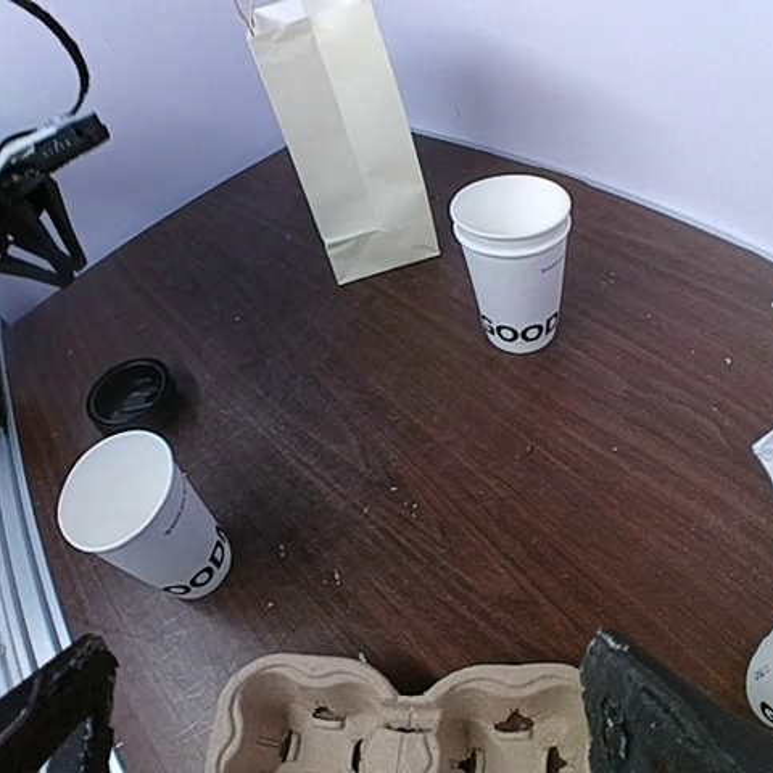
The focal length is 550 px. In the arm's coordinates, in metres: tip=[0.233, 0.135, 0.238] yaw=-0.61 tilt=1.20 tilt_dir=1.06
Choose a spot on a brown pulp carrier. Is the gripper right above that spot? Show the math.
Brown pulp carrier: at (398, 727)
Going straight down, the gripper lands at: (448, 755)
Gap right in the picture ≈ -0.025 m
Gap up in the picture ≈ 0.019 m
Picture right, in the arm's axes = (cos(yaw), sin(yaw)) = (cos(-0.61), sin(-0.61)) = (0.820, -0.573)
Picture up, in the arm's axes = (-sin(yaw), cos(yaw)) = (0.573, 0.820)
Move = gap right × picture right + gap up × picture up = -0.025 × (0.820, -0.573) + 0.019 × (0.573, 0.820) = (-0.010, 0.030) m
Goal = tip + move = (0.233, 0.135) + (-0.010, 0.030) = (0.223, 0.165) m
Length of the move = √((-0.010)² + 0.030²) = 0.032 m
Lined up (within 0.02 m)? 0.032 ≥ 0.02, so no
